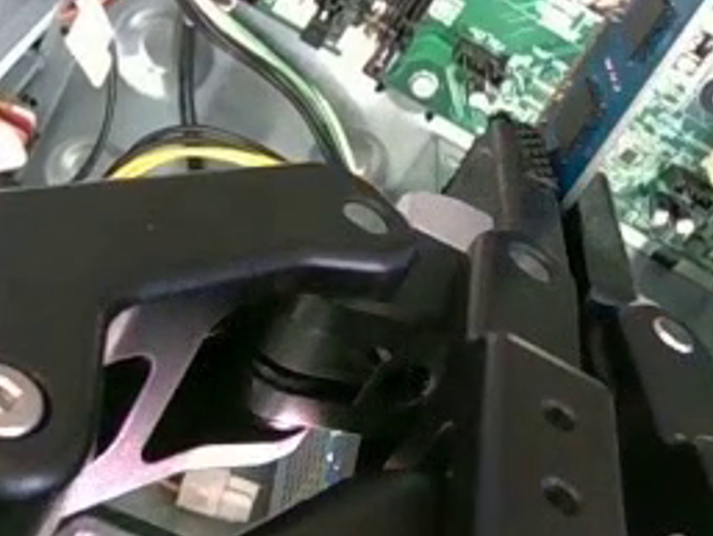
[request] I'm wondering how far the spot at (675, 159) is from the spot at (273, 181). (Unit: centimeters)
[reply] 23.8 cm
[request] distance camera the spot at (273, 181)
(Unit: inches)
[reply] 4.6 in
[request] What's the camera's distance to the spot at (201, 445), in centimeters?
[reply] 10.9 cm
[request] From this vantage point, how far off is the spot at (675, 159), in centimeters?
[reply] 32.8 cm
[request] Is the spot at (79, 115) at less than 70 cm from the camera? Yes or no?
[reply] yes
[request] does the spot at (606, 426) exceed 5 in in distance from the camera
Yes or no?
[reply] no
